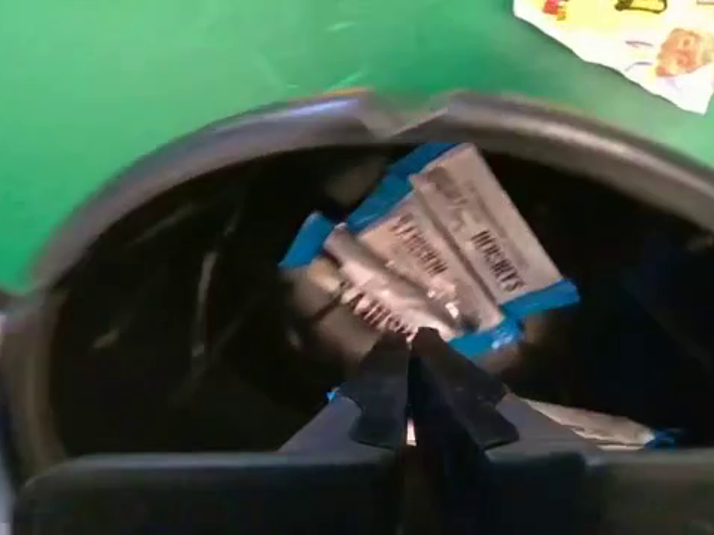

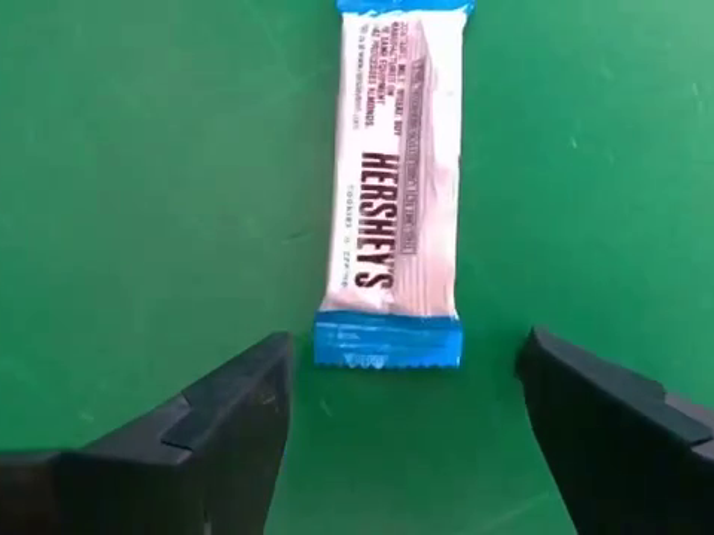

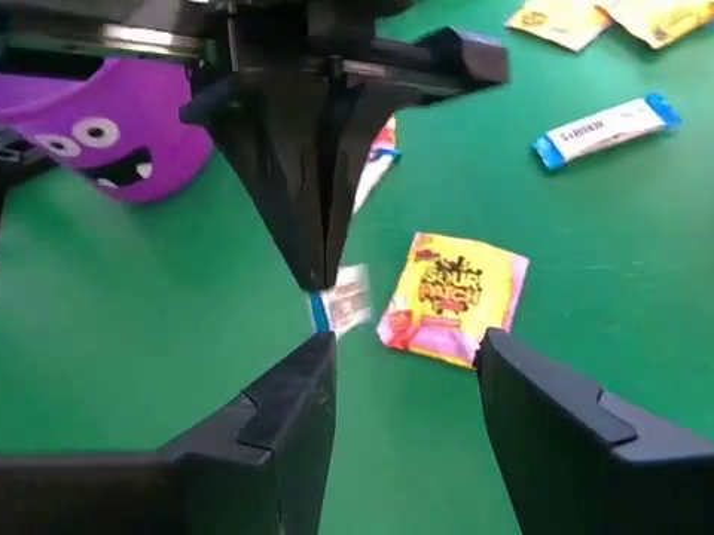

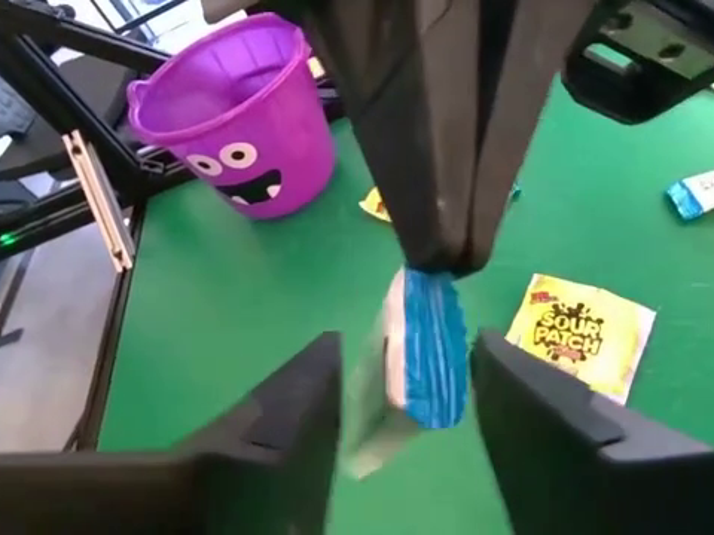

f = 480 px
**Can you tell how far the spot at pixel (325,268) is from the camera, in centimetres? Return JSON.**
{"value_cm": 40.8}

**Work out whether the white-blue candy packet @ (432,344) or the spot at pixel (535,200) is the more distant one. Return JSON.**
{"value": "spot at pixel (535,200)"}

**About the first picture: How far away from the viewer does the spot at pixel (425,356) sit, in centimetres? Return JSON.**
{"value_cm": 8.7}

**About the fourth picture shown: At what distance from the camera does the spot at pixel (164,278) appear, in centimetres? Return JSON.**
{"value_cm": 47.7}

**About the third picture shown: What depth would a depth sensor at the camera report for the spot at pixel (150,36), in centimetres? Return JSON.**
{"value_cm": 13.5}

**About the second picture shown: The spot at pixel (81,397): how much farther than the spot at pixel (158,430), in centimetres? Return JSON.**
{"value_cm": 5.8}

